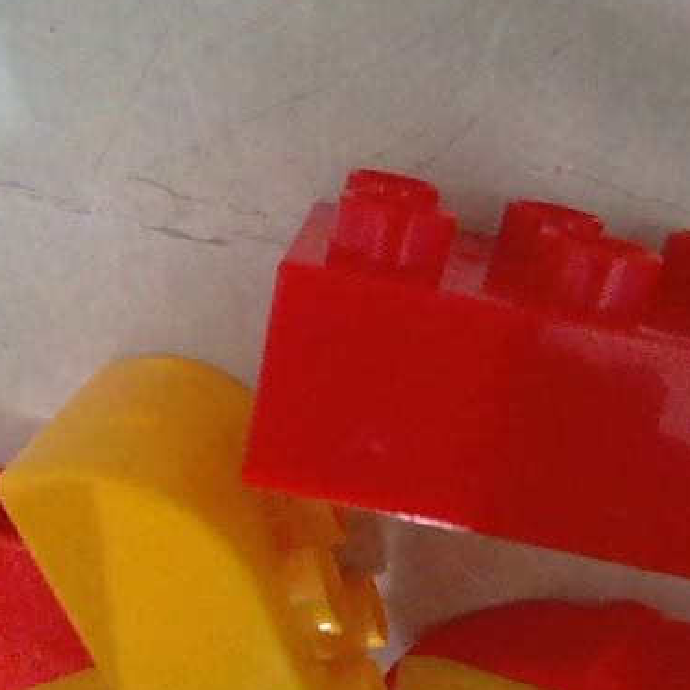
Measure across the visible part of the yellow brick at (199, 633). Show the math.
Physical span ≈ 2.6 cm
Opposite edges: (113, 685), (331, 556)
Span in pixels = √((331 - 113)² + (685 - 556)²) = 253 px
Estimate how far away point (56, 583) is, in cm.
6.9
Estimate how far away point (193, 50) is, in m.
0.076
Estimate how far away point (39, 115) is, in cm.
8.1
